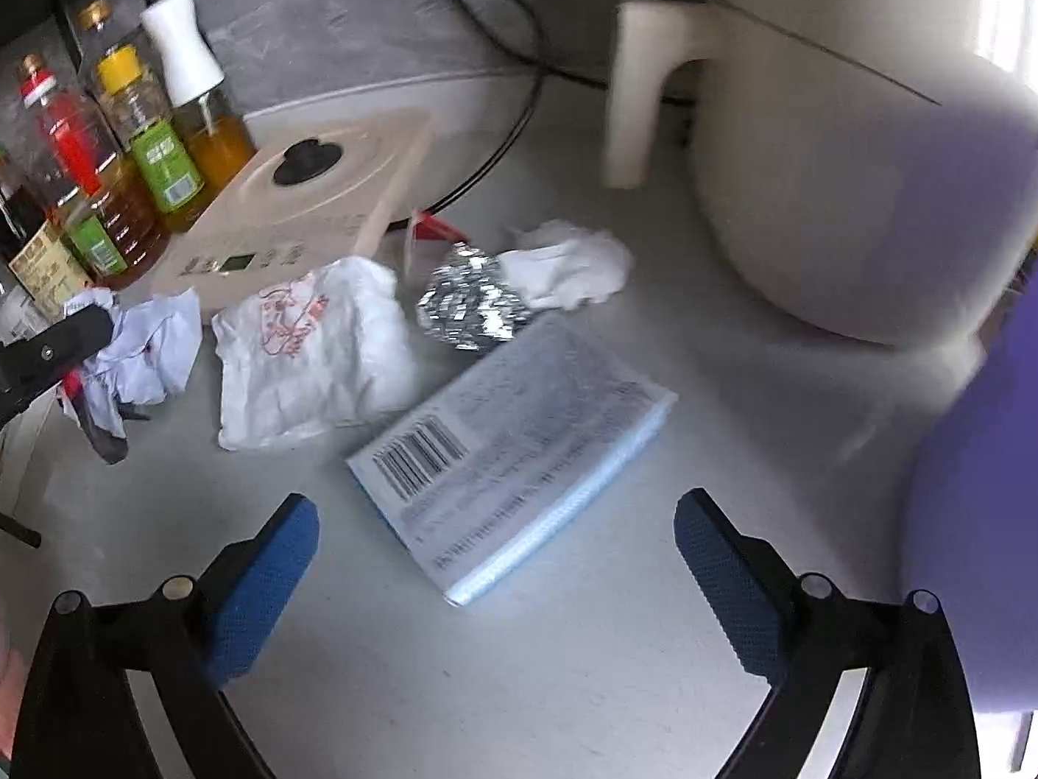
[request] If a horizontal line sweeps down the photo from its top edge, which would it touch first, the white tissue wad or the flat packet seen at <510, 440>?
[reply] the white tissue wad
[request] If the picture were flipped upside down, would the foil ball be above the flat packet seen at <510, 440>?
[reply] no
